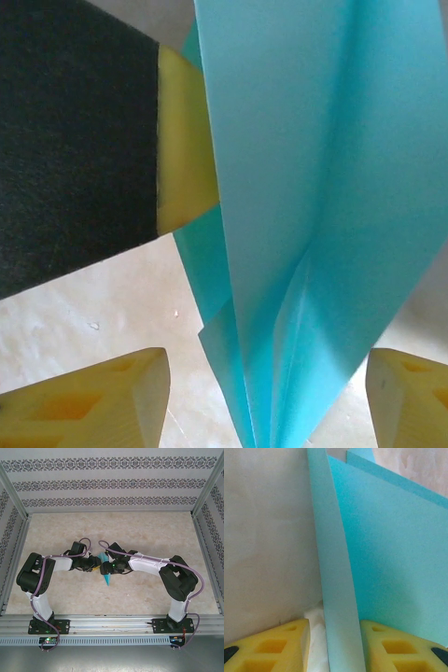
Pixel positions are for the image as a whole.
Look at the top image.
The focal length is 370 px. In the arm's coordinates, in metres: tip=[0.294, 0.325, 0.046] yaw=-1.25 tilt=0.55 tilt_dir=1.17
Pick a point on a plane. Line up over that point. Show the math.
Plane: at (331, 186)
Going straight down, the gripper lands at: (295, 338)
Error right in the image ~ 0.009 m
Error up in the image ~ 0.046 m
Image right, in the arm's axes = (cos(yaw), sin(yaw)) = (cos(-1.25), sin(-1.25)) = (0.315, -0.949)
Image up, in the arm's axes = (-sin(yaw), cos(yaw)) = (0.949, 0.315)
Move = error right * image right + error up * image up = 0.009 * (0.315, -0.949) + 0.046 * (0.949, 0.315) = (0.046, 0.006) m
New position = tip + move = (0.294, 0.325) + (0.046, 0.006) = (0.340, 0.331) m
Length of the move = sqrt(0.046**2 + 0.006**2) = 0.046 m
Lined up before the move (within 0.02 m)? 0.046 >= 0.02, so no
